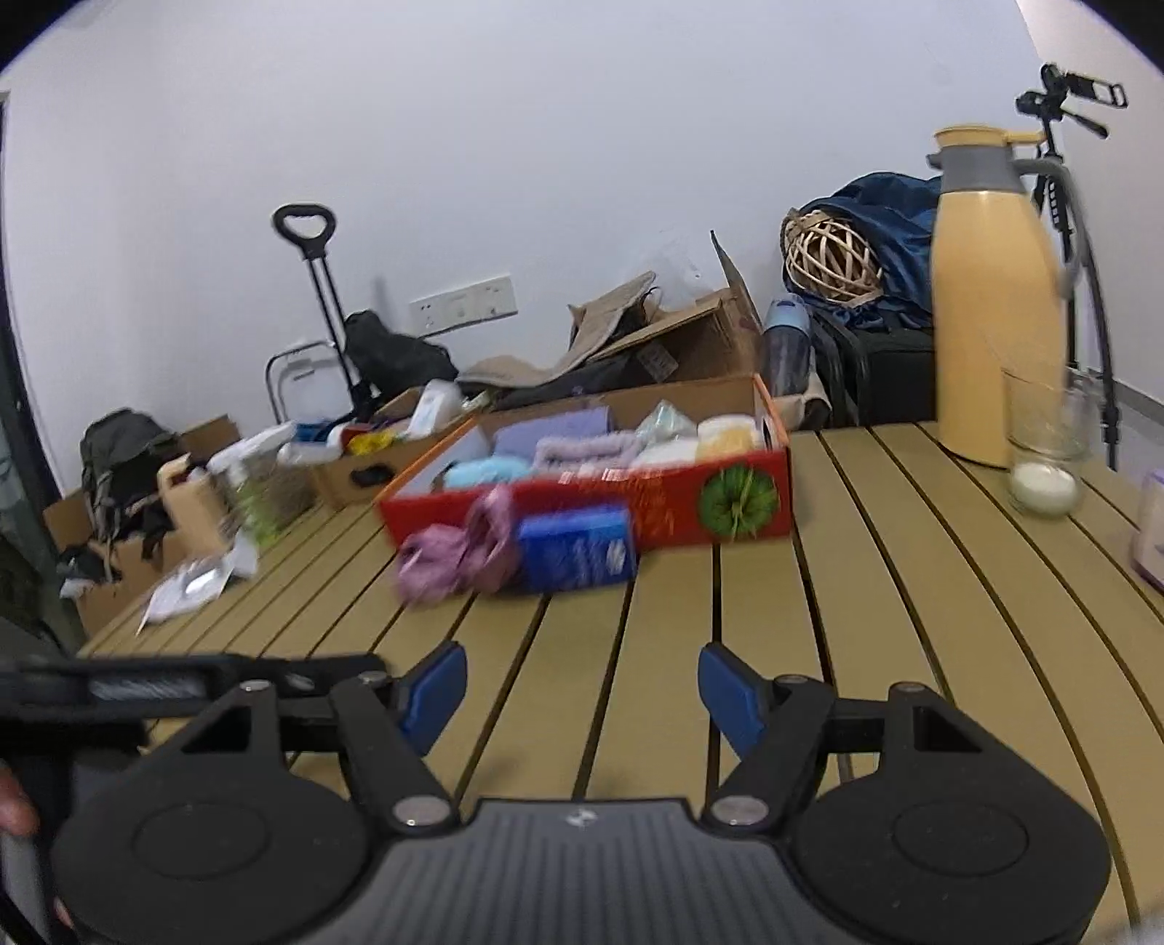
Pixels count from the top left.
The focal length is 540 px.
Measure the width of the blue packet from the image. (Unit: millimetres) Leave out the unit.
75
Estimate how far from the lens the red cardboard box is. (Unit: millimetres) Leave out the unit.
355
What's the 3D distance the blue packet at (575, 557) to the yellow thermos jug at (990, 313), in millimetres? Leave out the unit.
389
